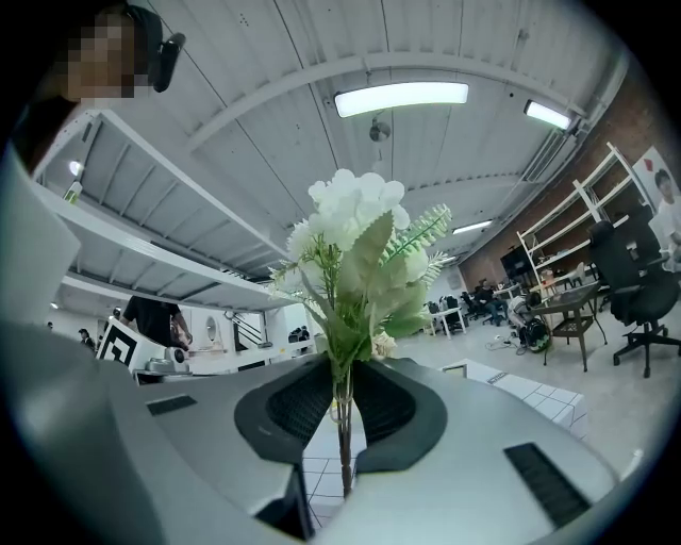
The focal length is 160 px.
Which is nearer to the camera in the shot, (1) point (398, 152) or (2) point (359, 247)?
(2) point (359, 247)

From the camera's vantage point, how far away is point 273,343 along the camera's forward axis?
1.728m

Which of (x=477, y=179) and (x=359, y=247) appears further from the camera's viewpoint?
(x=477, y=179)

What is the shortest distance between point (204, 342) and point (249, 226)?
3.820 m

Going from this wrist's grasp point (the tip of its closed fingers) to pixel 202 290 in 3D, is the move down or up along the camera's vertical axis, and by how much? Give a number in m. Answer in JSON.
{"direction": "down", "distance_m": 0.052}

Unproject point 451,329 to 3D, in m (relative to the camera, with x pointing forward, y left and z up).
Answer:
(4.146, -3.250, -1.681)

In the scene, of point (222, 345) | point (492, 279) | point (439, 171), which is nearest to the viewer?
point (439, 171)

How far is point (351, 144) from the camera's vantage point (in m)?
1.569

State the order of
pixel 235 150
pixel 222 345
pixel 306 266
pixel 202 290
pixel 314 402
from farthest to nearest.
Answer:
1. pixel 222 345
2. pixel 235 150
3. pixel 202 290
4. pixel 306 266
5. pixel 314 402

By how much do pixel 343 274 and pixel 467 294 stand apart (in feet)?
18.987

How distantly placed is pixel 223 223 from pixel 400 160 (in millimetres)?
2222

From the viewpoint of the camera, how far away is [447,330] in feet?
12.476

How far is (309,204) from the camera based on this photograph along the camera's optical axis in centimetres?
239.5

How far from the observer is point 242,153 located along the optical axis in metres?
1.359

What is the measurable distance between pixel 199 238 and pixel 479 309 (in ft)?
21.063

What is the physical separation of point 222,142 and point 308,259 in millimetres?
2100

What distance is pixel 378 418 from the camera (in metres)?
0.071

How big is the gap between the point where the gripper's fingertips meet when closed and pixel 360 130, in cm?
209.9

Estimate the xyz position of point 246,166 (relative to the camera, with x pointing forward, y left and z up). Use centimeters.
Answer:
(152.1, 114.6, 126.4)

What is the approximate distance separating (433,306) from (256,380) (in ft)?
18.627

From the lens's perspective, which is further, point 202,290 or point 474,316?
point 474,316

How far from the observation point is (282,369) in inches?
2.99

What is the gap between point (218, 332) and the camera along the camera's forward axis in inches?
121.93

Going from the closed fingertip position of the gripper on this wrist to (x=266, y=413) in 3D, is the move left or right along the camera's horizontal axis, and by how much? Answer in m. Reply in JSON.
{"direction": "left", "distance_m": 0.021}

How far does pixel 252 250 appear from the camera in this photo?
1.335m

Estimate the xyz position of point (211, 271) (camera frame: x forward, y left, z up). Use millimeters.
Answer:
(679, 669, 8)

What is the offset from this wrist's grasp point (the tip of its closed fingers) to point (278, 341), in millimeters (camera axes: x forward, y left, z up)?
(1639, 765, -750)
